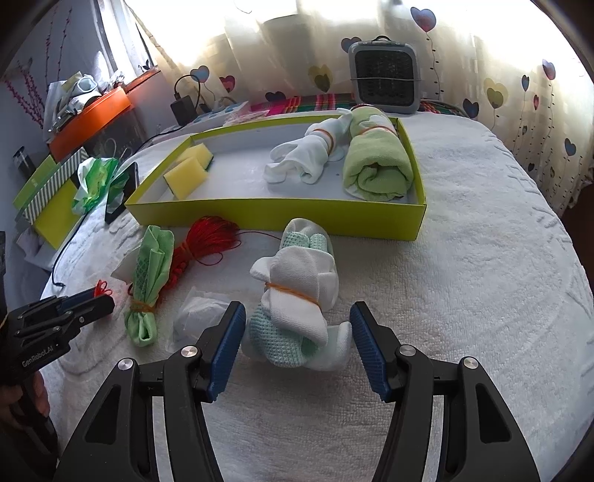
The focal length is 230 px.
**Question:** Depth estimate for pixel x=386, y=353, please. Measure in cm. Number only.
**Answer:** 7.2

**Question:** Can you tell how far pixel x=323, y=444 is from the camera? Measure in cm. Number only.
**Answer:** 8.1

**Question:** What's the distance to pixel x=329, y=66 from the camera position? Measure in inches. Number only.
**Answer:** 14.5

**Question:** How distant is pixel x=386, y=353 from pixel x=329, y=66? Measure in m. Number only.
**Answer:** 0.521

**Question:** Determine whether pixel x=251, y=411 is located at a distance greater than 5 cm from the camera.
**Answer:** Yes

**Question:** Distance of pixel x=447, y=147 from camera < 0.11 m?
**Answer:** No

